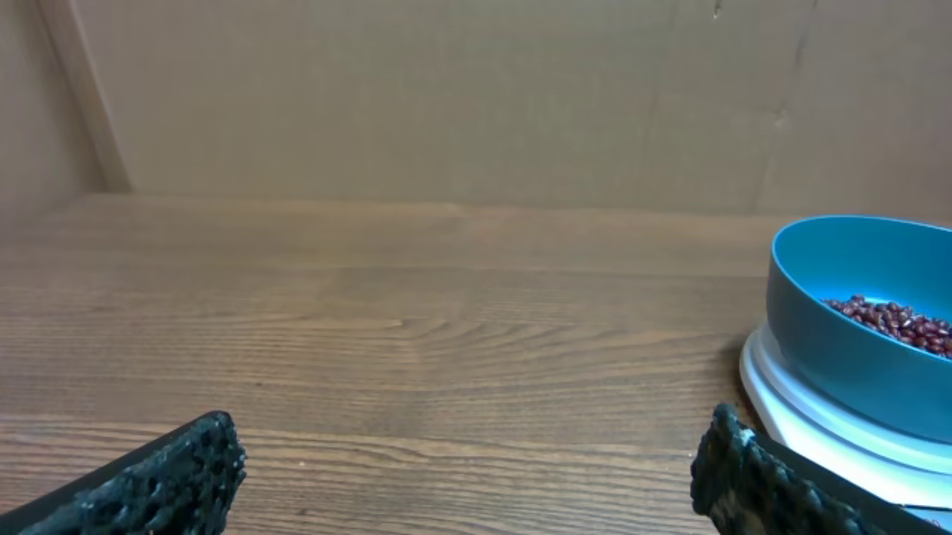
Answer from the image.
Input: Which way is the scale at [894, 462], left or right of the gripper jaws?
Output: right
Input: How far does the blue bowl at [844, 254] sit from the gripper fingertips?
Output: 37.1 cm
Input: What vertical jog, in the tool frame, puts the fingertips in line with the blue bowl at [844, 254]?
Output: 7.2 cm down
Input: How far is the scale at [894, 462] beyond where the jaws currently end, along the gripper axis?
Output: 11.3 cm
